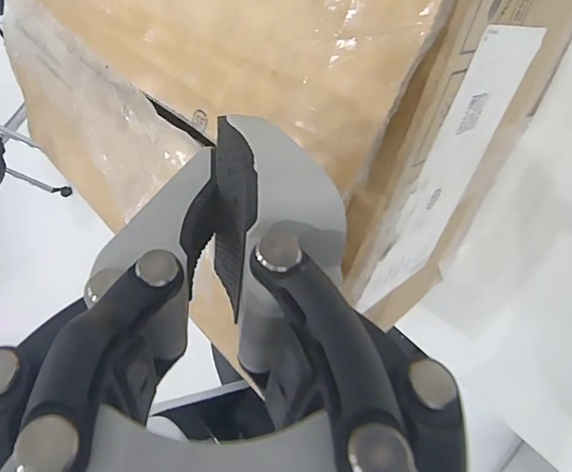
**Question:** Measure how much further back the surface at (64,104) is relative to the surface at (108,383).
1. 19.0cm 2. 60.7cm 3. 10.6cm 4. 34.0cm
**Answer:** 1.

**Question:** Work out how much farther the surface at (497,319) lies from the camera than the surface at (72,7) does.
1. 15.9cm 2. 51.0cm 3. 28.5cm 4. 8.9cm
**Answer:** 4.

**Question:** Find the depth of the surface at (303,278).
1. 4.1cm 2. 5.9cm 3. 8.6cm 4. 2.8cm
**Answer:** 3.

